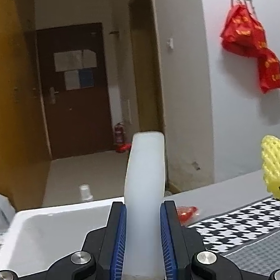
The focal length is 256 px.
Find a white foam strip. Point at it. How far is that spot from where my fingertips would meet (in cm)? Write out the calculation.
Where the fingertips would meet: at (141, 209), depth ≈ 13.1 cm
White foam strip: at (145, 186), depth ≈ 13.2 cm
Forward = object depth - fingertip depth = 13.2 - 13.1 = 0.1 cm
Right of the fingertips ≈ 0.2 cm
Down from the fingertips ≈ -1.2 cm
Total distance = sqrt(forward^2 + right^2 + down^2) = sqrt(0.1^2 + 0.2^2 + (-1.2)^2) = 1.2 cm
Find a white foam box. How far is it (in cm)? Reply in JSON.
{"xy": [41, 240], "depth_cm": 31.1}
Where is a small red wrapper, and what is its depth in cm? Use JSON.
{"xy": [188, 212], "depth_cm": 54.2}
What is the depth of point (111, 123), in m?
4.06
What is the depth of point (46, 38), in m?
3.50
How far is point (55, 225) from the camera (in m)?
0.32
